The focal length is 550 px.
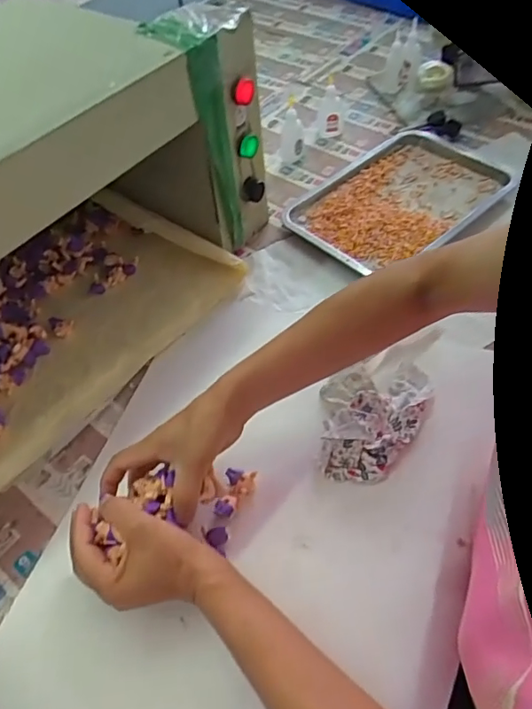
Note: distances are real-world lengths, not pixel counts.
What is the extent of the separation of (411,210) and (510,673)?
63.1 cm

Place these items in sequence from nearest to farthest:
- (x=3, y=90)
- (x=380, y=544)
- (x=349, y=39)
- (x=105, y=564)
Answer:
(x=105, y=564) → (x=380, y=544) → (x=3, y=90) → (x=349, y=39)

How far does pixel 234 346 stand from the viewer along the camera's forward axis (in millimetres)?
669

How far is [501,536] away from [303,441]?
0.267 meters

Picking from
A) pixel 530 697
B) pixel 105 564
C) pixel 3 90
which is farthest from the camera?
pixel 3 90

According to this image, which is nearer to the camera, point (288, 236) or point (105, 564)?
point (105, 564)

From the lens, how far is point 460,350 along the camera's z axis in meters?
0.633

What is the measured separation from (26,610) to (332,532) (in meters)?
0.283

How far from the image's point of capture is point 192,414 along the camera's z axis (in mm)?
486

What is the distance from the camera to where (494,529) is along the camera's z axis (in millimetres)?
337

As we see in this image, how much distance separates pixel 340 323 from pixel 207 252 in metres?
0.291

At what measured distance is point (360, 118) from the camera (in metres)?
0.946

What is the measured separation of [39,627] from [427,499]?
1.216 ft

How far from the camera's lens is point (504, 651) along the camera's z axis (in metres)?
0.278

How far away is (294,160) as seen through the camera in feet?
2.898

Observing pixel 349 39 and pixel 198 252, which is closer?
pixel 198 252

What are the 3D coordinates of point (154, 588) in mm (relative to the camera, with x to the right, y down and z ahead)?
(-88, 186, 436)

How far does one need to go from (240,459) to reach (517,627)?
322mm

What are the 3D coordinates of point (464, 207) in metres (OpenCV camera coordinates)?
(0.280, -0.207, 0.777)

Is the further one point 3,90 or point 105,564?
point 3,90

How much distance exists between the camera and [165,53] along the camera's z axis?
53.7 centimetres

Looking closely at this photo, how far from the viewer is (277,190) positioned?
2.754 feet

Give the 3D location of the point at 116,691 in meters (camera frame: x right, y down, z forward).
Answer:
(-0.122, 0.276, 0.451)
